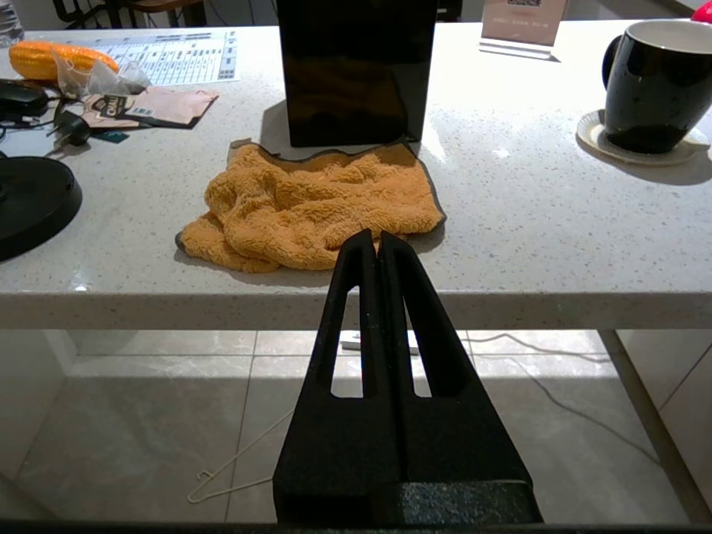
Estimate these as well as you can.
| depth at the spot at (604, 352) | 145.6 centimeters |
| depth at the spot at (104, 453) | 127.3 centimeters |
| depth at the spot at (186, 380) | 143.2 centimeters |
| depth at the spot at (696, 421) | 114.1 centimeters |
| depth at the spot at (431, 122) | 52.4 centimeters |
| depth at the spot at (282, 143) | 49.5 centimeters |
